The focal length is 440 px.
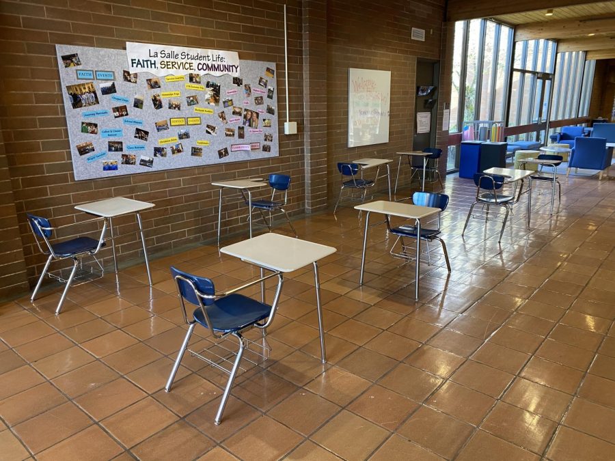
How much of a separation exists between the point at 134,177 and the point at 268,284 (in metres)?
1.74

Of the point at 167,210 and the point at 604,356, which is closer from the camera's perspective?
the point at 604,356

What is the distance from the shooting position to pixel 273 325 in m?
3.14

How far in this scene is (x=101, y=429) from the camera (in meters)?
2.13

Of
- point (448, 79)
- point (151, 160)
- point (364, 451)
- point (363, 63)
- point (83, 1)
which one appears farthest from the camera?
point (448, 79)

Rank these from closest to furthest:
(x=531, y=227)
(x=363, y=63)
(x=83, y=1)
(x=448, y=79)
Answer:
(x=83, y=1)
(x=531, y=227)
(x=363, y=63)
(x=448, y=79)

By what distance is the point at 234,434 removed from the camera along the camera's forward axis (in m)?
2.09

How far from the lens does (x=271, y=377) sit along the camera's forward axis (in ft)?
8.33

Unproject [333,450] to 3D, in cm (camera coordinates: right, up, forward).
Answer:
(11, -98, 199)

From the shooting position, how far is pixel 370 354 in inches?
109

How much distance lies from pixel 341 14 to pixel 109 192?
166 inches

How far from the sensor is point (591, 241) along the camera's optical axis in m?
5.00

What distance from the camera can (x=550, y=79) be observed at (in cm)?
1362

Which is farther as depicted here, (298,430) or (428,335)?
(428,335)

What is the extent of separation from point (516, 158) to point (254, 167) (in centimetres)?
613

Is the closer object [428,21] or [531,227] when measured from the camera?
[531,227]

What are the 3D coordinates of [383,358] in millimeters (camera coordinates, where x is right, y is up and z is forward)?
(465, -784, 2715)

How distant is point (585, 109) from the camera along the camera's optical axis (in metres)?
18.8

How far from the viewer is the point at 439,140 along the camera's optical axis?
8781 mm

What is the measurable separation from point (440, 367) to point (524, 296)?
1.39m

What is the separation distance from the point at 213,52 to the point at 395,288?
316 centimetres

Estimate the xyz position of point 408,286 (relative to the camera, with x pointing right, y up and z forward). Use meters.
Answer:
(0.87, -0.48, 3.83)

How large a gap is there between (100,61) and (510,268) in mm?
4190
